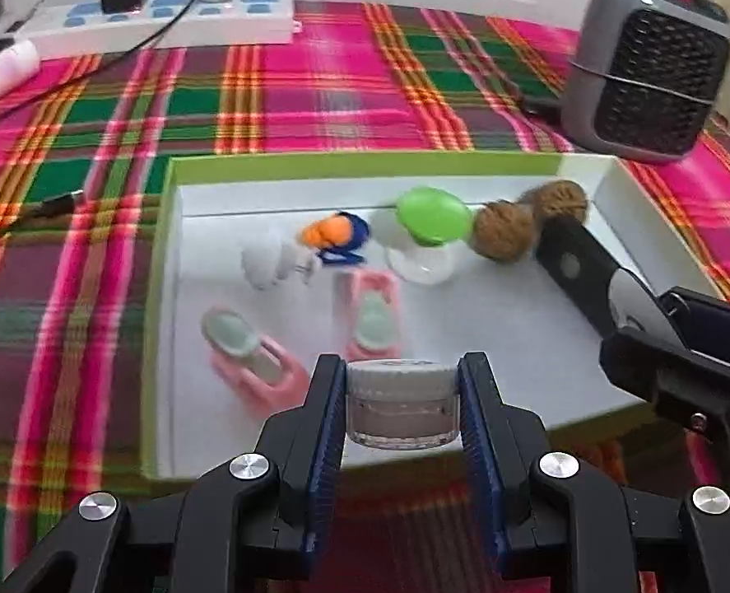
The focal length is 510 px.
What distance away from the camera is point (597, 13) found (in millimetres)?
257

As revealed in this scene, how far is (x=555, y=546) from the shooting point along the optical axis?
68 millimetres

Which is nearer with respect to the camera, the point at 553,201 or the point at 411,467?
the point at 411,467

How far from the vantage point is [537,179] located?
0.857 ft

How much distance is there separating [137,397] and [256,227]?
0.327 ft

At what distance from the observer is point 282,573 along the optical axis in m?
0.072

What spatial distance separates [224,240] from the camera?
0.229 meters

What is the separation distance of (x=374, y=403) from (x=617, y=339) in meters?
0.071

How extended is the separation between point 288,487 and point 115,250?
0.601 ft

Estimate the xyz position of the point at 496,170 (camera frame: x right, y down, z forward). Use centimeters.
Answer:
(6.8, -6.5, 25.2)

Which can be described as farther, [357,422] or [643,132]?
[643,132]

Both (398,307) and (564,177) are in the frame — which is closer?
(398,307)

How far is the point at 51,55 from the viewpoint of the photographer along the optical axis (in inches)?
13.13

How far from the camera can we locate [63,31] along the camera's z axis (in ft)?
1.065

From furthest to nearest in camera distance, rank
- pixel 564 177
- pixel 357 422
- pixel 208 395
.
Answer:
pixel 564 177 > pixel 208 395 > pixel 357 422

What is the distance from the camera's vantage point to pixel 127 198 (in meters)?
0.242

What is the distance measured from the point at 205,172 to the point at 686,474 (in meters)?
0.252

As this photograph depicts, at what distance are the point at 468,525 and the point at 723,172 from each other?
37.5 cm

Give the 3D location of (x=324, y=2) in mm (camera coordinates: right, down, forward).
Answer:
(-46, -301, 459)

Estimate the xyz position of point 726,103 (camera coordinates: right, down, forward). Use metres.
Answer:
(0.564, -0.288, 0.602)

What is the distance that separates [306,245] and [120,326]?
90 mm

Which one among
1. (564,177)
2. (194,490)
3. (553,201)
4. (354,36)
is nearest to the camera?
(194,490)

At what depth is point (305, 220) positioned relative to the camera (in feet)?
0.800
